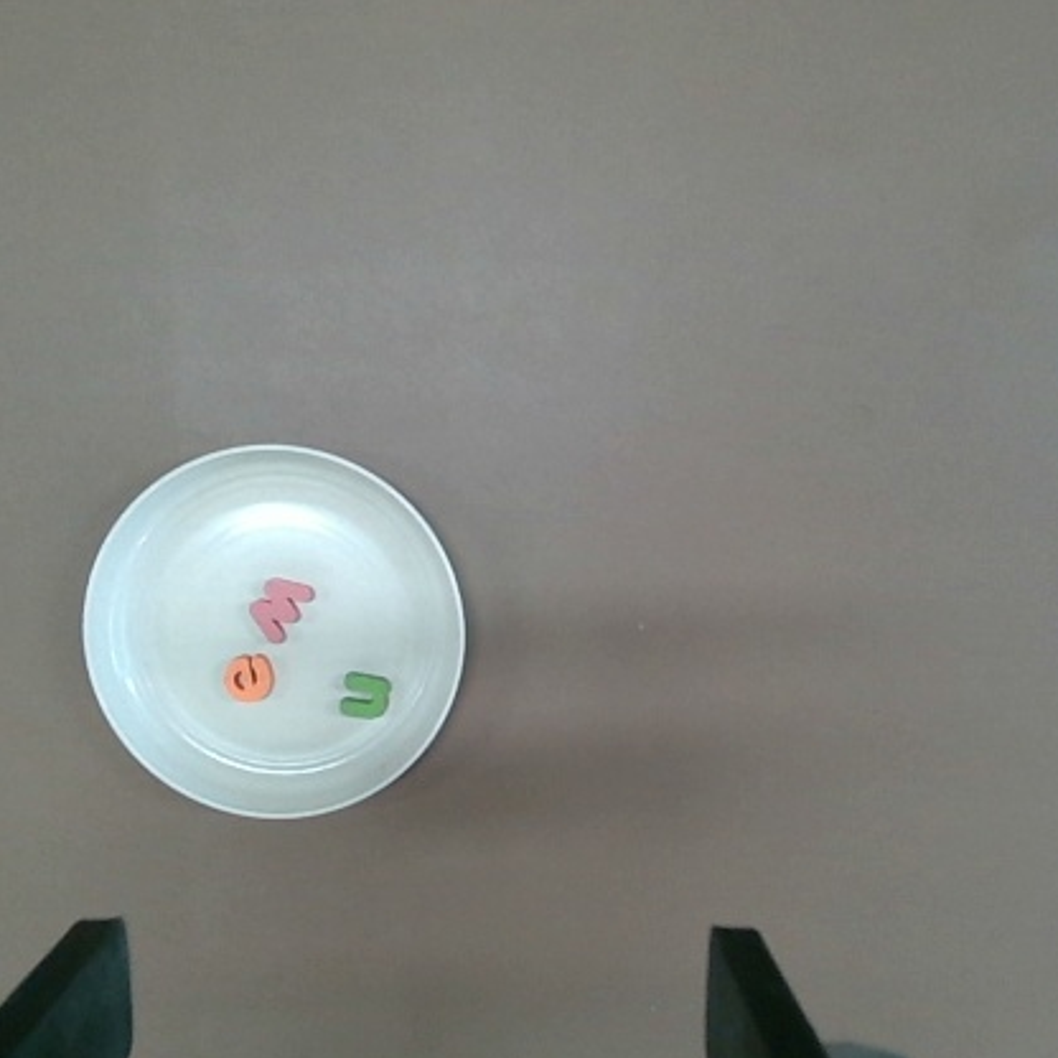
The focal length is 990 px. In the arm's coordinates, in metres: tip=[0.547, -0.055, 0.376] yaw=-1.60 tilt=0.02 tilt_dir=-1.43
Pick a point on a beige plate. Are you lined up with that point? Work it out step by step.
Beige plate: pixel (169, 611)
Spot straight below the gripper: (451, 627)
Gap right in the image ≈ -0.151 m
Gap up in the image ≈ 0.010 m
Image right, in the arm's axes = (cos(yaw), sin(yaw)) = (cos(-1.60), sin(-1.60)) = (-0.029, -1.000)
Image up, in the arm's axes = (-sin(yaw), cos(yaw)) = (1.000, -0.029)
Move = gap right × image right + gap up × image up = -0.151 × (-0.029, -1.000) + 0.010 × (1.000, -0.029) = (0.014, 0.151) m
New position = tip + move = (0.547, -0.055) + (0.014, 0.151) = (0.561, 0.096) m
Length of the move = √(0.014² + 0.151²) = 0.152 m
Lined up (within 0.02 m)? 0.152 ≥ 0.02, so no
